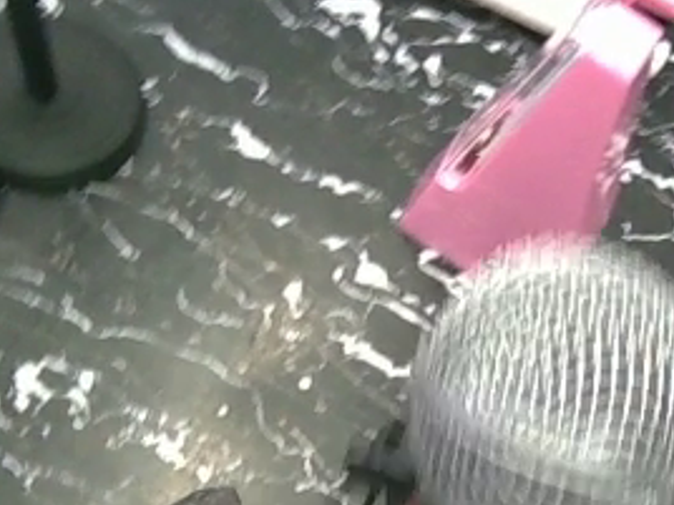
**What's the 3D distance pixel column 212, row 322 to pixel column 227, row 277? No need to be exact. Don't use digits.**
thirty millimetres

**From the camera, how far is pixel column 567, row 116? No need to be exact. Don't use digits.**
four hundred eighty-three millimetres

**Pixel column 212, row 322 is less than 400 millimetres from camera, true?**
no

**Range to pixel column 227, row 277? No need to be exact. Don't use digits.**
five hundred ninety-nine millimetres

